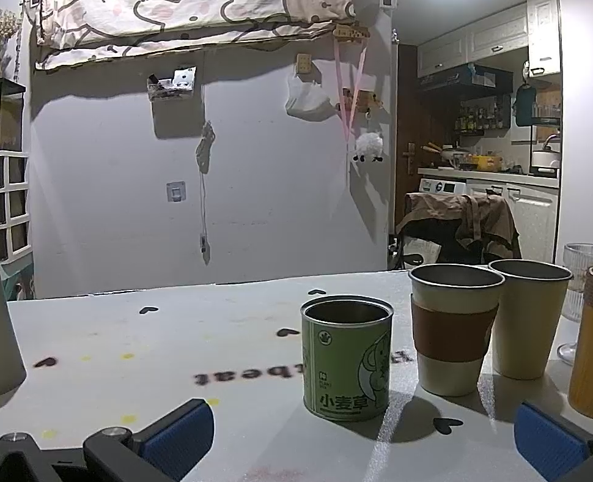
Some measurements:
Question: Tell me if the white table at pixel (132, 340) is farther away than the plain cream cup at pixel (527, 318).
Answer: Yes.

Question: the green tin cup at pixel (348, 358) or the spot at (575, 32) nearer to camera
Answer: The green tin cup at pixel (348, 358) is closer.

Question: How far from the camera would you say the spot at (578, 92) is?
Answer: It's 171.9 cm away.

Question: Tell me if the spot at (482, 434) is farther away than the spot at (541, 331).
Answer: No.

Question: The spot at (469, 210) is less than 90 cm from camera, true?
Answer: No.

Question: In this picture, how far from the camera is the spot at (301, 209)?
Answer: About 134.6 cm.

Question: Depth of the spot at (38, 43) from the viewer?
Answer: It's roughly 104.3 cm from the lens.

